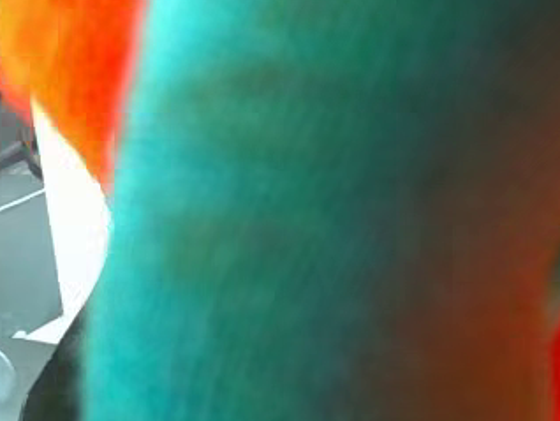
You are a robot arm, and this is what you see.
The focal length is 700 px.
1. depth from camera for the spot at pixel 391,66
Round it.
Looking through the camera, the spot at pixel 391,66 is about 7 centimeters away.
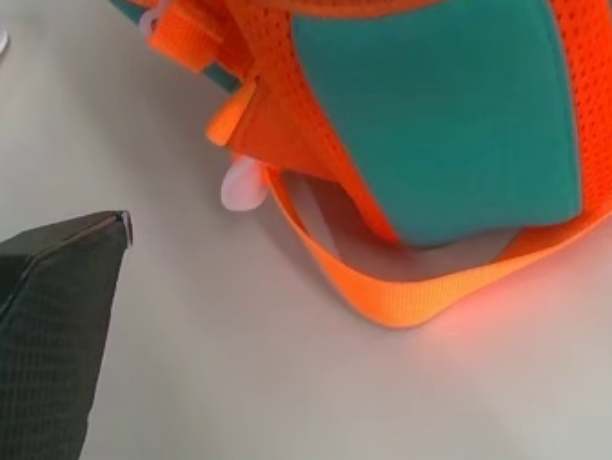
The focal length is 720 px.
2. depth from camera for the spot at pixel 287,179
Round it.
Looking through the camera, the spot at pixel 287,179 is about 20 centimeters away.
